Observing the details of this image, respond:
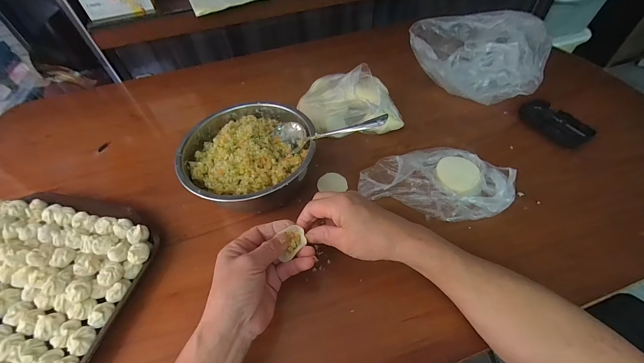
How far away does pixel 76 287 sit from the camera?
318 mm

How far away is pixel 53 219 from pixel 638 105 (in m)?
1.00

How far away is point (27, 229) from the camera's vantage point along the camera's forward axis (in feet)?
1.24

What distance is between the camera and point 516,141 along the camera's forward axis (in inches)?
18.61

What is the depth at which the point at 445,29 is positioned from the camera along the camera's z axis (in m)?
0.49

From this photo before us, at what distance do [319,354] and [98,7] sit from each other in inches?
34.16

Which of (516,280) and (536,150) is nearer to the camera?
(516,280)

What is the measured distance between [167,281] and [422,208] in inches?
13.58

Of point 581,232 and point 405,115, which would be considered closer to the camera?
point 581,232

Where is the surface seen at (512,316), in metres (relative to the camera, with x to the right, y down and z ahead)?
(0.172, 0.121, 0.250)

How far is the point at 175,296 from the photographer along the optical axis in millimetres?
343

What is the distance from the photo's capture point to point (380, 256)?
11.08 inches

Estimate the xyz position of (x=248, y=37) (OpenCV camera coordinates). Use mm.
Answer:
(-208, -405, 782)

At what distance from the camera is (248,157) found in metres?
0.37

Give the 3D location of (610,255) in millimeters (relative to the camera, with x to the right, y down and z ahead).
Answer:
(382, 98, 367)

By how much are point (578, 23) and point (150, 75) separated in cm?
164.7

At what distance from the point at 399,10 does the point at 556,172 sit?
741 millimetres

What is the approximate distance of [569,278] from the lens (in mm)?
359

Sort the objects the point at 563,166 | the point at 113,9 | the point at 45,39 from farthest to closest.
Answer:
the point at 45,39 > the point at 113,9 > the point at 563,166

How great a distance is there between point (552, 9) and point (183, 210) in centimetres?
150.8

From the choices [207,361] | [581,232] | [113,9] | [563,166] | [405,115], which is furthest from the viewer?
[113,9]

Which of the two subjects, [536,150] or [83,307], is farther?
[536,150]

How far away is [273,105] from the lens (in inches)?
17.33
